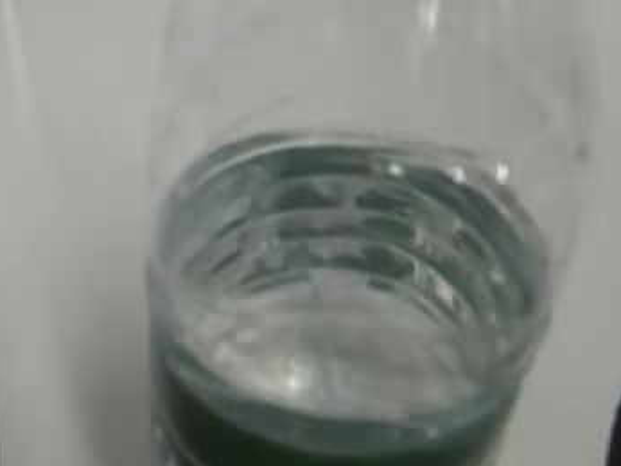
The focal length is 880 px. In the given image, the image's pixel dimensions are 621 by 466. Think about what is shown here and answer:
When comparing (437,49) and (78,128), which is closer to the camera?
(78,128)

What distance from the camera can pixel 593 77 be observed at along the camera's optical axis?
0.34 m

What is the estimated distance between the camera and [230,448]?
11.3 centimetres

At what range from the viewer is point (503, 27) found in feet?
1.19

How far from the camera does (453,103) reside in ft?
1.03

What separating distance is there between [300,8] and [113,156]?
127mm

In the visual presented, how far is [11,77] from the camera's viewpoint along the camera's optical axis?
11.98 inches

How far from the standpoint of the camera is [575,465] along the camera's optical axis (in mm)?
201

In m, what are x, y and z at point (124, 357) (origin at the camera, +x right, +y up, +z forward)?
(-0.045, -0.030, 0.214)

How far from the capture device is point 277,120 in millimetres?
297

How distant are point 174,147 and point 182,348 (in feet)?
0.58

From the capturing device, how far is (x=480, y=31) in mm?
359

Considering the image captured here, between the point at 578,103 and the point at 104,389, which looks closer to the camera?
the point at 104,389

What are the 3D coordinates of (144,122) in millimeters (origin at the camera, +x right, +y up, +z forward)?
(-55, 37, 290)

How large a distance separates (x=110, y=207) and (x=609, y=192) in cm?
15.5

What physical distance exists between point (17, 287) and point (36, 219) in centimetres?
2.8

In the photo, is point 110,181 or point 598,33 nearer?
point 110,181
